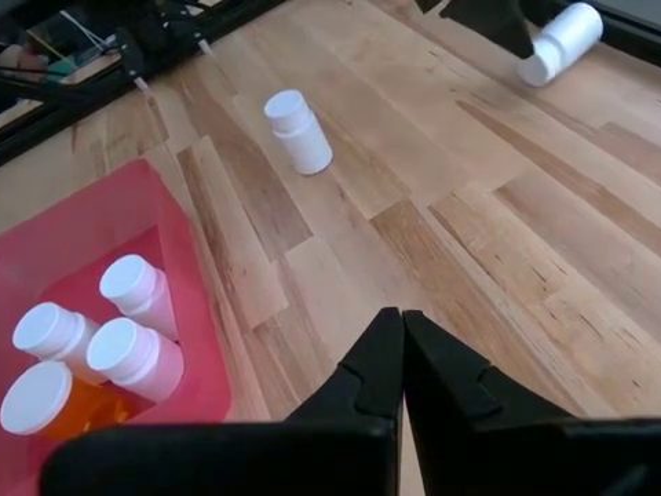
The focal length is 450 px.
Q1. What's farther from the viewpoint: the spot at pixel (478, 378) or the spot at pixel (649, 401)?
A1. The farther one is the spot at pixel (649, 401).

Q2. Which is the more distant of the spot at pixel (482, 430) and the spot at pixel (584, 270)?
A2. It would be the spot at pixel (584, 270).

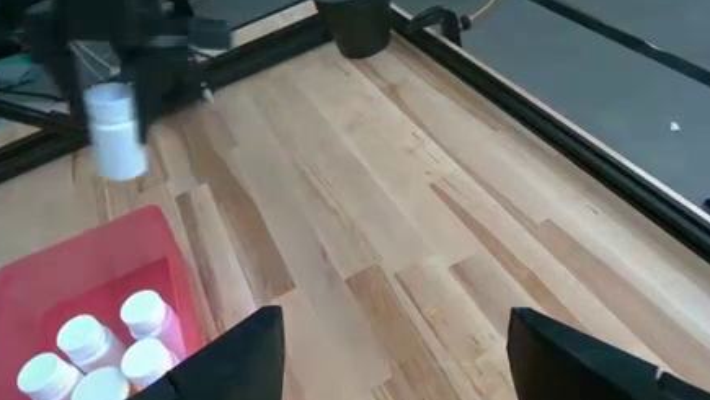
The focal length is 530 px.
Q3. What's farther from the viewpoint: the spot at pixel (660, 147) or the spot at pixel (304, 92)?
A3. The farther one is the spot at pixel (660, 147).

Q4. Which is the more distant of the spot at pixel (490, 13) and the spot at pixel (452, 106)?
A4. It would be the spot at pixel (490, 13).

